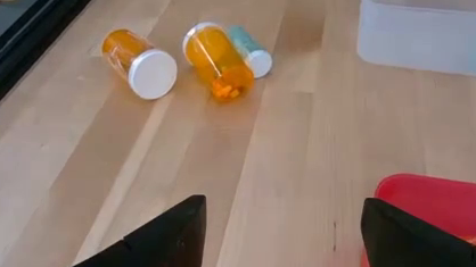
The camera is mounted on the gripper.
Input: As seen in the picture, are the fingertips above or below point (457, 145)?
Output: below
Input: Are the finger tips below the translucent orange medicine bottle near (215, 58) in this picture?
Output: yes
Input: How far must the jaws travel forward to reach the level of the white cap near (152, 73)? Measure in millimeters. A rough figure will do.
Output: about 232mm
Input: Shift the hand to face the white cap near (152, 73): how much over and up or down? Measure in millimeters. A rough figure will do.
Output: left by 100mm / up by 10mm
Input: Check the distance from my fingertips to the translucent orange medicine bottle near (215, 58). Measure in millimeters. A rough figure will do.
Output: about 247mm
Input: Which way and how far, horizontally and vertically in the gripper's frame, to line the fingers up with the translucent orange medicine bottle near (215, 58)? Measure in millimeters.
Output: left by 44mm / up by 21mm
